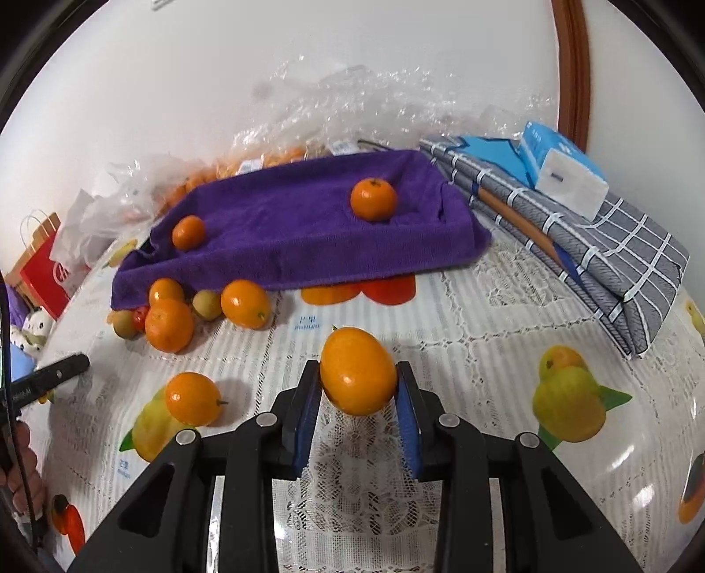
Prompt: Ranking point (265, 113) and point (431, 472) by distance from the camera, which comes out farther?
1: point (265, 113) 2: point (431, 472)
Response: 1

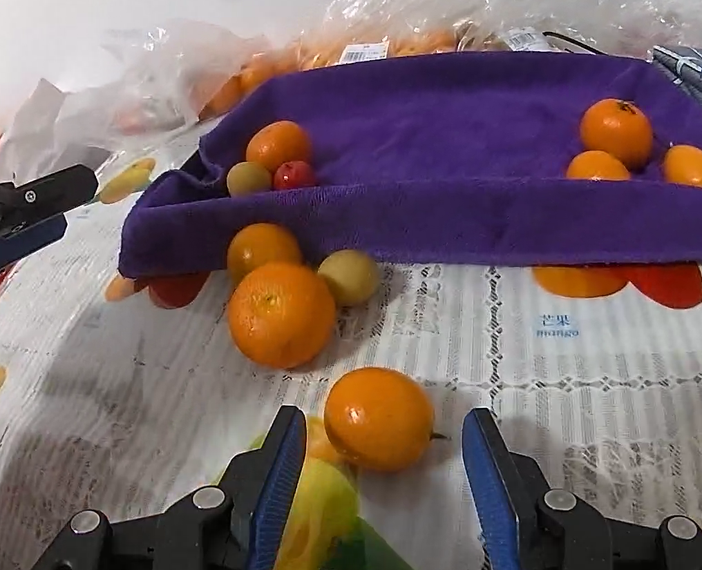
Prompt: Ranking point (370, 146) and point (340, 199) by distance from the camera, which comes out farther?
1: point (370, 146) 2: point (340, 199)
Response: 1

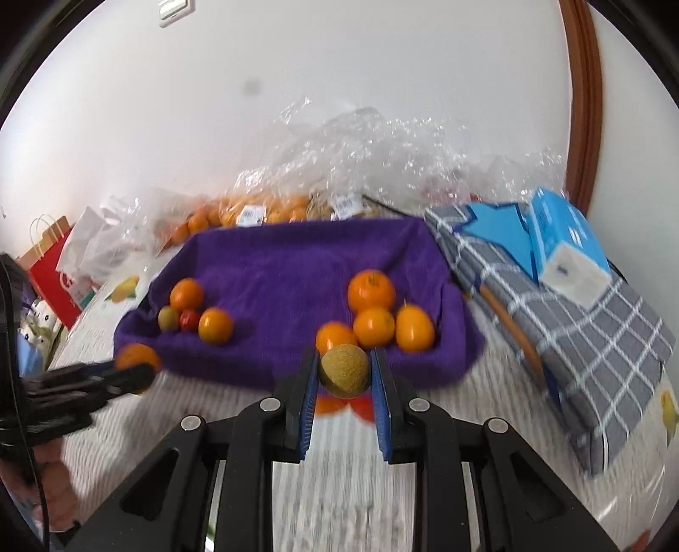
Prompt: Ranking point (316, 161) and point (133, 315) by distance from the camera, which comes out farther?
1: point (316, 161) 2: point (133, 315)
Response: 1

